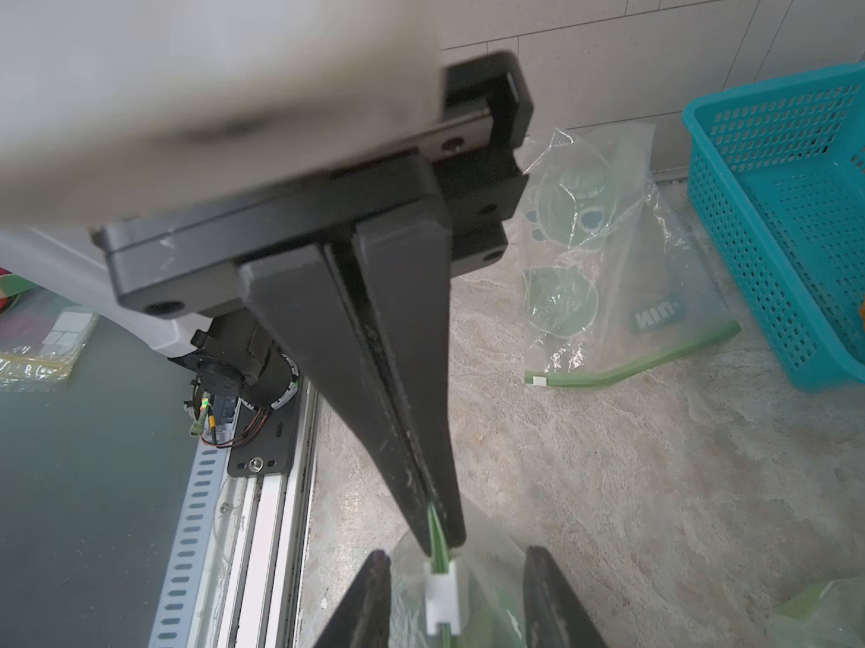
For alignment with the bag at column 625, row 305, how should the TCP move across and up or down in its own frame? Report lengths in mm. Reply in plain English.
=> The sideways and vertical offset from the gripper's axis to the bag at column 625, row 305 is 200 millimetres right and 94 millimetres down.
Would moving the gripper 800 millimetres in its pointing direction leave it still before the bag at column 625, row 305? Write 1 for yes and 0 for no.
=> 0
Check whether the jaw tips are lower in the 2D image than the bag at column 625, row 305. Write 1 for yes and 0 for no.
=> 1.
